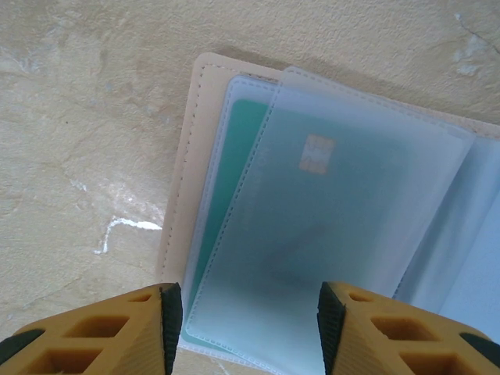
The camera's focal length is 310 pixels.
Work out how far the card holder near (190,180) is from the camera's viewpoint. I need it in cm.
That's 10.8 cm.

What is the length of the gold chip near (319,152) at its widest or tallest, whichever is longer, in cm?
I'd guess 1.1 cm.

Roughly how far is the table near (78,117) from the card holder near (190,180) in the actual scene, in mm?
approx 46 mm

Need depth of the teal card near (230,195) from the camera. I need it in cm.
9.9 cm or so.

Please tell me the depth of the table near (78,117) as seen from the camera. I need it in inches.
That's 4.3 in.

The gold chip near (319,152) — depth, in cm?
Roughly 9.1 cm.

